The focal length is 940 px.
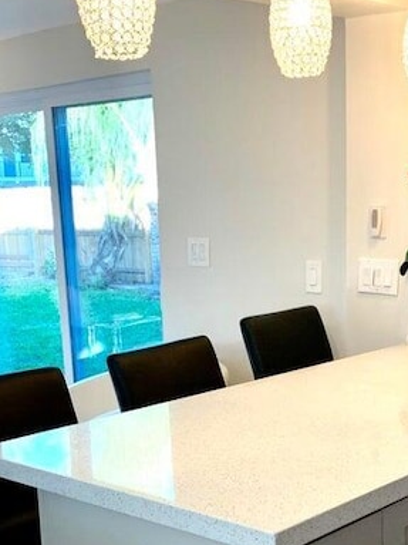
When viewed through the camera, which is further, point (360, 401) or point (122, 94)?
point (122, 94)

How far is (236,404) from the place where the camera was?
2343 mm

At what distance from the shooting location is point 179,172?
4.15 m

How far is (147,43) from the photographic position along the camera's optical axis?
1.95 meters

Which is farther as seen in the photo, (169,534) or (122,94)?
(122,94)

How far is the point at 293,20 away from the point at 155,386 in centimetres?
106

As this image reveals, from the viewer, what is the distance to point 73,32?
15.5ft

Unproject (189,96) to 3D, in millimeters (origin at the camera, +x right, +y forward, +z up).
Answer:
(-54, 4083, 726)

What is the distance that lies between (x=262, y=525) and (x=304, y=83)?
2.45m

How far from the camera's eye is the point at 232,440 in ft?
6.52

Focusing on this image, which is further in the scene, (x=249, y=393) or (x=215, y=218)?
(x=215, y=218)

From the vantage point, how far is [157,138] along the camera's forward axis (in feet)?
13.9

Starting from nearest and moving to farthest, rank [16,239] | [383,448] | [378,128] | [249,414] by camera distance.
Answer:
[383,448], [249,414], [378,128], [16,239]

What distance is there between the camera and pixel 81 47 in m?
4.71

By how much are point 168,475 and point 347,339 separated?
1.78 metres

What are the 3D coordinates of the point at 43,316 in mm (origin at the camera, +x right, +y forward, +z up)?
(-898, 5345, -254)

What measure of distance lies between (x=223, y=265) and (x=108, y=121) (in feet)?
3.91

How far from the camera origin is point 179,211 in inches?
164

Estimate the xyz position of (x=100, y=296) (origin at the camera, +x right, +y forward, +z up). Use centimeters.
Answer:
(-54, 497, -13)

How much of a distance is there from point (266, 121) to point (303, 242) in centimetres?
50

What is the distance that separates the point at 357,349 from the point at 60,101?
235cm

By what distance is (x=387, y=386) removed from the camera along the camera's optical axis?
2.50 meters

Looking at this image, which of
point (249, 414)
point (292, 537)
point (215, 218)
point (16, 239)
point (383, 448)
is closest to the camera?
point (292, 537)
